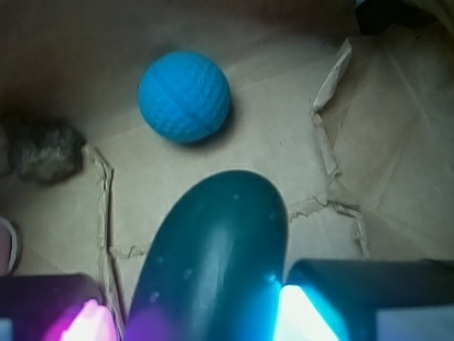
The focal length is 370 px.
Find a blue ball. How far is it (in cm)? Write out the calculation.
Location: (184, 88)
Edges: (152, 64), (217, 129)
Span in the image = sqrt((217 - 152)**2 + (129 - 64)**2) = 92 px
True span ~ 4.0 cm
Depth = focal length * true span / span in the image = 370 * 4.0 / 92 = 16.1 cm
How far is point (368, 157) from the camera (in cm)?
15.2
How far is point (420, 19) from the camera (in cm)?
14.1
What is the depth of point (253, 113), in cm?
17.4
